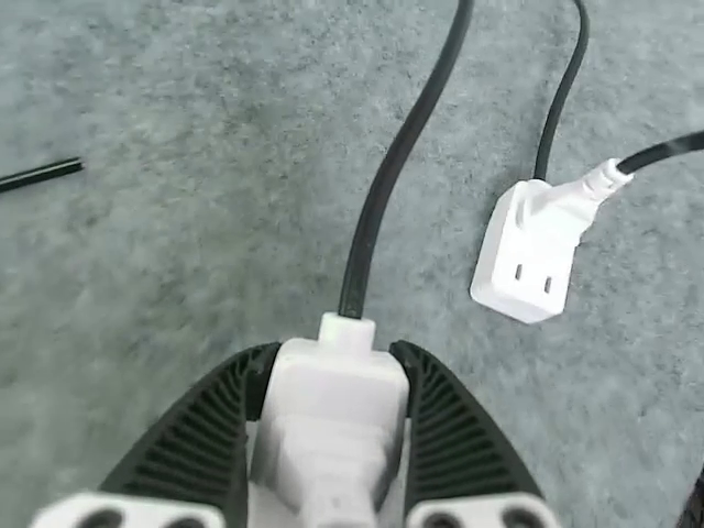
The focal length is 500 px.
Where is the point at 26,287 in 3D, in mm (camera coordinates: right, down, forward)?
(-104, 10, 163)

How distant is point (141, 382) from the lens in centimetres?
16.2

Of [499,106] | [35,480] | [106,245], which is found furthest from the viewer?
[499,106]

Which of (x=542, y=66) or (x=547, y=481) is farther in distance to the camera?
(x=542, y=66)

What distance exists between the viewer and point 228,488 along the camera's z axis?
82 mm

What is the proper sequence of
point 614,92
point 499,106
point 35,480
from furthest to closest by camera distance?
point 614,92
point 499,106
point 35,480

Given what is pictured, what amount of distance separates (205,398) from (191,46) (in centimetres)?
15.1

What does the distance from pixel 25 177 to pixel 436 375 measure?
152mm

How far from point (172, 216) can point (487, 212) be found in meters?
0.127

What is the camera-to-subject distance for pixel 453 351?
0.634 feet

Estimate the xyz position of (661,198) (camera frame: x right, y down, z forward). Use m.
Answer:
(0.151, -0.029, 0.241)

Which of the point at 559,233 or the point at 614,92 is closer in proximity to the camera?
the point at 559,233

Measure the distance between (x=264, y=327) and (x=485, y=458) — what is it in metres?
0.103

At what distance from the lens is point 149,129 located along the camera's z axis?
0.605 ft

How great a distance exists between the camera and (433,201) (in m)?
0.208

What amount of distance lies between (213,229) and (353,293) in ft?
0.256

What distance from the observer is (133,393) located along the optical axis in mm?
161

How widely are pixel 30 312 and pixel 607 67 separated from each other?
0.286m

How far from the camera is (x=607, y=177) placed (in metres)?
0.161

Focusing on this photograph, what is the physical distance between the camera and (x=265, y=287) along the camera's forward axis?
0.585 feet

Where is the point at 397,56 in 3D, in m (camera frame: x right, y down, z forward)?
(0.022, -0.087, 0.217)

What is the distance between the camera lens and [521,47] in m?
0.246

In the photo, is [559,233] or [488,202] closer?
[559,233]
